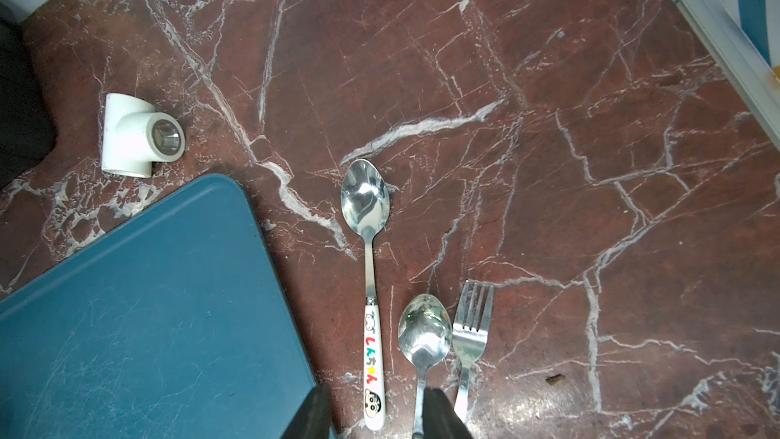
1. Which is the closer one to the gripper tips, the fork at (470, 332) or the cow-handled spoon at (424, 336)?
cow-handled spoon
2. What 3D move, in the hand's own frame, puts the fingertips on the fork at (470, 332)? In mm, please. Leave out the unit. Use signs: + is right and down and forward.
[67, 59, 94]
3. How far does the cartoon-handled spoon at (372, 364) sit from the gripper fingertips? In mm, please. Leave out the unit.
118
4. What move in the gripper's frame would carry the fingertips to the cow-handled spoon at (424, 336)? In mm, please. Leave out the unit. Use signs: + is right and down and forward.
[32, 50, 81]
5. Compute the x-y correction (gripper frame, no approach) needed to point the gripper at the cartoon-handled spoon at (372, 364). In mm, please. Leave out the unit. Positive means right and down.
[-2, 81]
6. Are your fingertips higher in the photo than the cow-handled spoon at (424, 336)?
no
